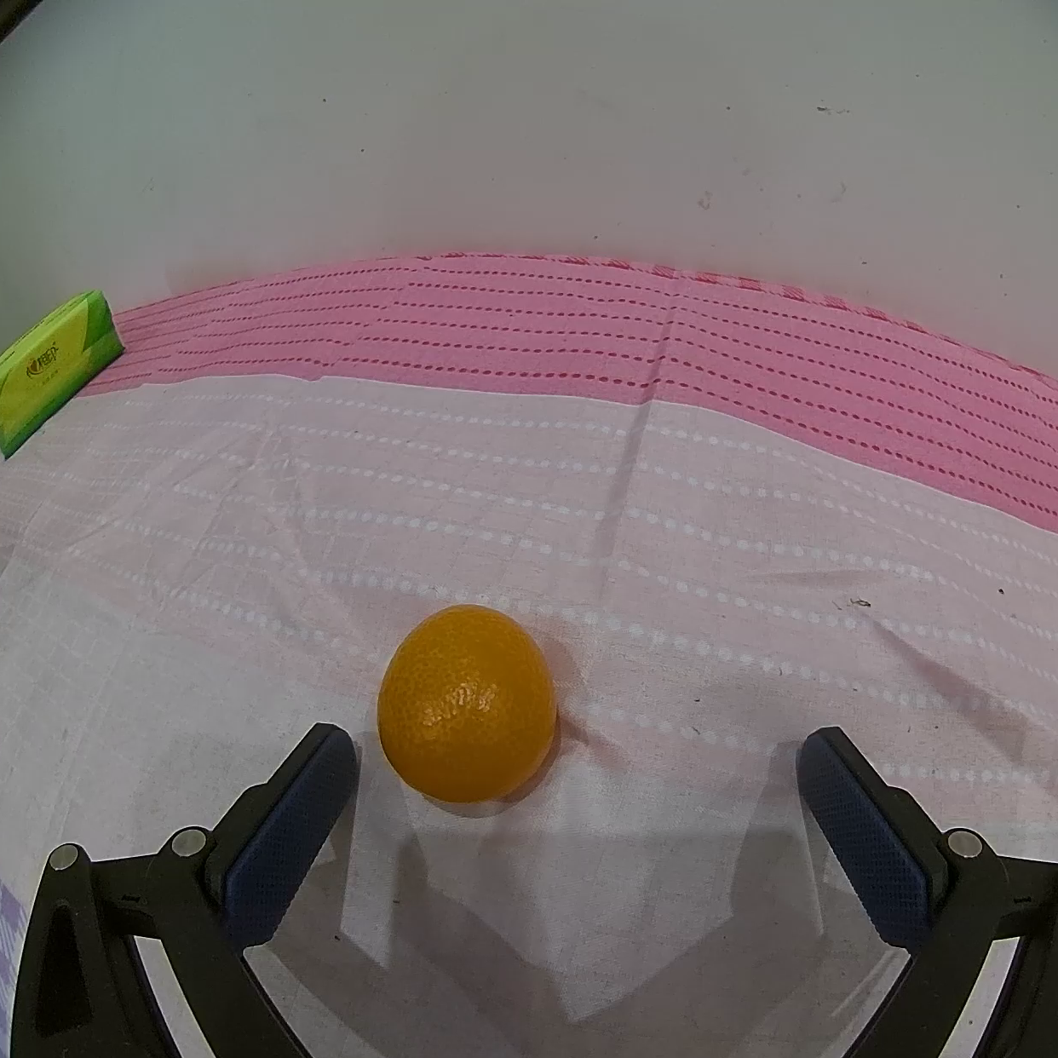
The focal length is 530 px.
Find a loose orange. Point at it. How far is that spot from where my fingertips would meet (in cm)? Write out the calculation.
Where the fingertips would meet: at (581, 722), depth ≈ 12.9 cm
Loose orange: at (468, 702), depth ≈ 8.8 cm
Ahead = object depth - fingertip depth = 8.8 - 12.9 = -4.1 cm
Right of the fingertips ≈ -2.0 cm
Down from the fingertips ≈ -1.5 cm
Distance = √(ahead² + right² + down²) = √((-4.1)² + (-2.0)² + (-1.5)²) = 4.8 cm
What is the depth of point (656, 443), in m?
0.167
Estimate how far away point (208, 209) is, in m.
0.260
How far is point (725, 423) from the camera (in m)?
0.176
